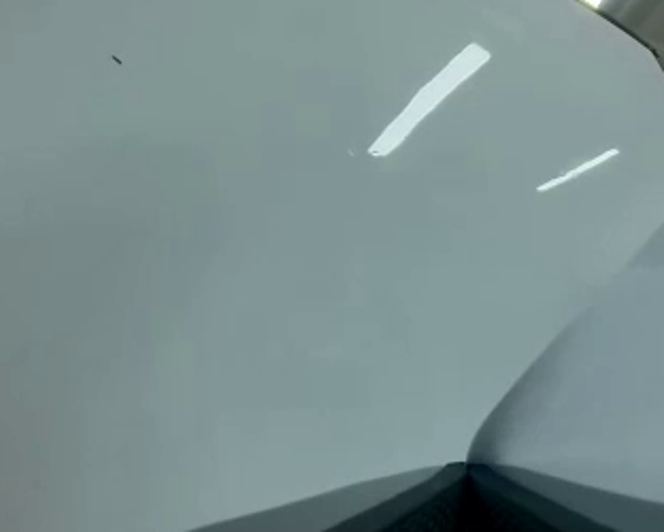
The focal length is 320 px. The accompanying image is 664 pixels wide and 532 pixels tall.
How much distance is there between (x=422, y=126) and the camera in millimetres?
188

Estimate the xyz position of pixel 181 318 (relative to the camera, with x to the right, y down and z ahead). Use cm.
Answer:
(-6.3, 2.0, 13.9)

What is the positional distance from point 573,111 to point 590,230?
0.13m

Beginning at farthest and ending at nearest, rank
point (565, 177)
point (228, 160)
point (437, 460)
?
point (565, 177), point (228, 160), point (437, 460)

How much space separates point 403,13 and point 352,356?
10.09 inches

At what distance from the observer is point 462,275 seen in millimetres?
160

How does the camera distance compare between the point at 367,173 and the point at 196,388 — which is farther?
the point at 367,173

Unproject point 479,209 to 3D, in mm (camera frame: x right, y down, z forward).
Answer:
(84, -35, 175)

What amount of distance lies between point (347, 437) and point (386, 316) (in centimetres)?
5.7

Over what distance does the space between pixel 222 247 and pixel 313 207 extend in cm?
4.5

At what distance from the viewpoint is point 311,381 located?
0.14m

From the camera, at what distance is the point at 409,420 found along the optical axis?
0.13 m

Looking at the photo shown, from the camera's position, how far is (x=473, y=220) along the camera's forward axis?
0.564 ft

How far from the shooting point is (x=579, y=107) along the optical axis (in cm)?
23.5

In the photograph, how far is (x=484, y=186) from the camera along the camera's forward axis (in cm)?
18.1

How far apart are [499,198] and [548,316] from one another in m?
0.08

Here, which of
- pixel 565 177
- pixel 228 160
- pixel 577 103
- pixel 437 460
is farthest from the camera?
pixel 577 103

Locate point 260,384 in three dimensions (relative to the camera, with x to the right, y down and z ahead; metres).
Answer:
(-0.031, 0.047, 0.134)

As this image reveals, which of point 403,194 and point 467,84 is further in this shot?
point 467,84

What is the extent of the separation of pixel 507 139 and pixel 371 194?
11.7 cm

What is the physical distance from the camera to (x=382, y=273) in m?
0.15

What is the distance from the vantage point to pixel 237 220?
0.15 meters

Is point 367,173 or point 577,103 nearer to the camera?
point 367,173
